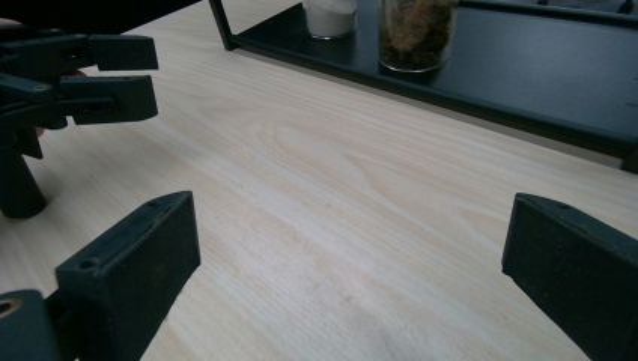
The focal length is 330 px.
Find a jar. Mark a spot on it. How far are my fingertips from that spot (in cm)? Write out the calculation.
Where the fingertips would meet: at (344, 199), depth ≈ 11.2 cm
Jar: at (416, 20), depth ≈ 26.1 cm
Ahead = object depth − fingertip depth = 26.1 − 11.2 = 14.9 cm
Right of the fingertips ≈ 6.9 cm
Down from the fingertips ≈ -13.5 cm
Distance = √(ahead² + right² + down²) = √(14.9² + 6.9² + (-13.5)²) = 21.3 cm
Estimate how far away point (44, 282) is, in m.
0.190
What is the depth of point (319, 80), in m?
0.315
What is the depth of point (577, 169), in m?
0.202
